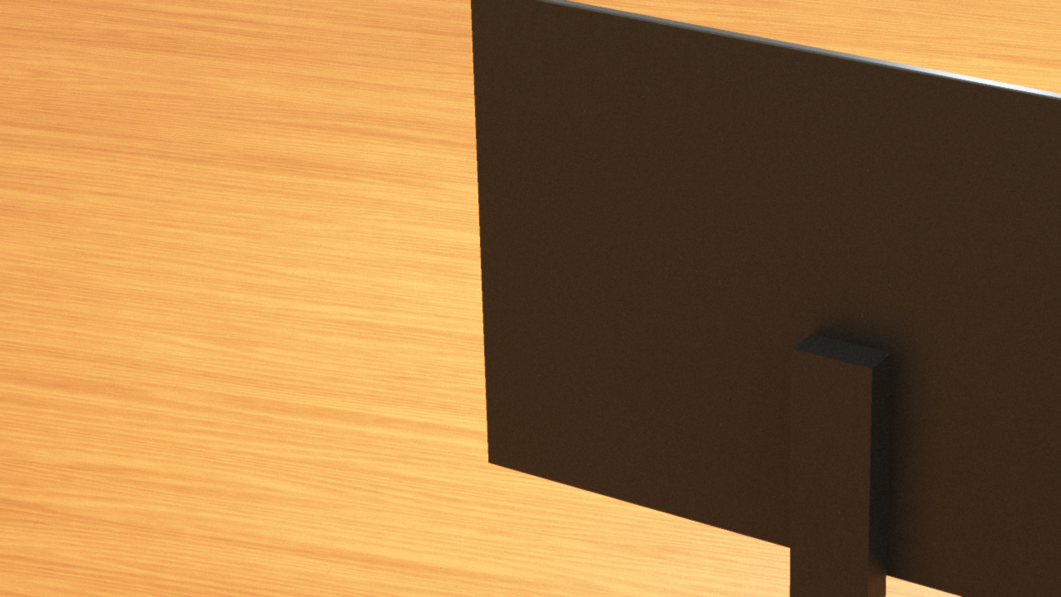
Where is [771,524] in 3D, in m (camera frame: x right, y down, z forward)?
(0.154, 0.144, 1.999)

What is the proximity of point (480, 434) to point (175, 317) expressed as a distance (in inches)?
13.65

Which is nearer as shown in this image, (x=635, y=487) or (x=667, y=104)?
(x=667, y=104)

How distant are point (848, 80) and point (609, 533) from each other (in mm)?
543

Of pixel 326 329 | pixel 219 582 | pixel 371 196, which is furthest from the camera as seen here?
pixel 371 196

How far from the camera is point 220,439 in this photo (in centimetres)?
243.0

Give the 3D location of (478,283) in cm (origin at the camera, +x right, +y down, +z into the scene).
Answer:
(-4.4, -1.2, 268.2)

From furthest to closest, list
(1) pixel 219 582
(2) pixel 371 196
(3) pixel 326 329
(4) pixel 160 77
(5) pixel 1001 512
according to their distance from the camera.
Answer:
(4) pixel 160 77, (2) pixel 371 196, (3) pixel 326 329, (1) pixel 219 582, (5) pixel 1001 512

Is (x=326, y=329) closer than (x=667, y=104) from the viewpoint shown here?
No

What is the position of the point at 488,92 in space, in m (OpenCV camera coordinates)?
(-0.027, -0.131, 1.997)

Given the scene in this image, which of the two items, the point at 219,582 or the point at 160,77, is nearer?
the point at 219,582

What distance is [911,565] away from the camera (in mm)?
1949

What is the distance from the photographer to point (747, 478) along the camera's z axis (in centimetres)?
199.6

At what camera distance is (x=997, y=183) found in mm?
1812

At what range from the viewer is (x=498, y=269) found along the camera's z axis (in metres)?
2.05

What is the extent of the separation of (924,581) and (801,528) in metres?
0.08

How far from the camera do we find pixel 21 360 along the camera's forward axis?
2.57m

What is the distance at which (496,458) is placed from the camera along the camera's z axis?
211.0 cm

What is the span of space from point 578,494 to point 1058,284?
0.60 meters

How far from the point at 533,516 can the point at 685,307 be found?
1.237ft

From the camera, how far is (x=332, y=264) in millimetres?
2727

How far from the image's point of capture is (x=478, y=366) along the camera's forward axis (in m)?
2.53

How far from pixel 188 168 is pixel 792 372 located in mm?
1145
